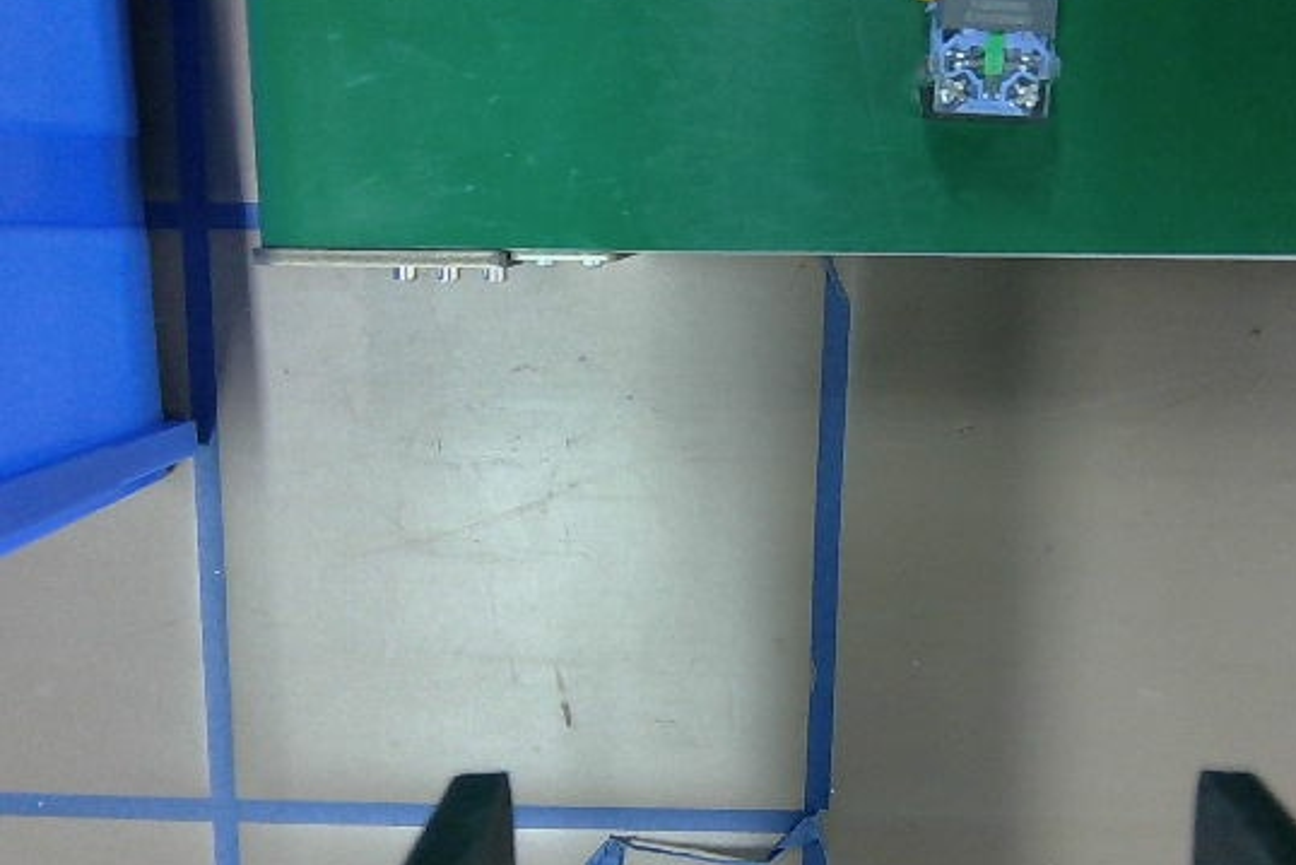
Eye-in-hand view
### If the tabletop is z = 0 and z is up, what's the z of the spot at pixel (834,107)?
~2.8 in

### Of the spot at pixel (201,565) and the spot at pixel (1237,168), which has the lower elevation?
the spot at pixel (201,565)

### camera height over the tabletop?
~16.6 in

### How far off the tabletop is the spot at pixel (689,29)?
~2.8 in

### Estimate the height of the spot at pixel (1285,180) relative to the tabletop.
~2.8 in

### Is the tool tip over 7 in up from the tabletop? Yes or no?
yes

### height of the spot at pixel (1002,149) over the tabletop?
~2.8 in

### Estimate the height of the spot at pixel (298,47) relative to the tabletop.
~2.8 in

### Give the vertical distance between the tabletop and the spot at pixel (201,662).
~0.0 in

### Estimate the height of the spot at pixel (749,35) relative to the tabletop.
~2.8 in

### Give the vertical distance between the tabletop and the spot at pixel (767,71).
~2.8 in

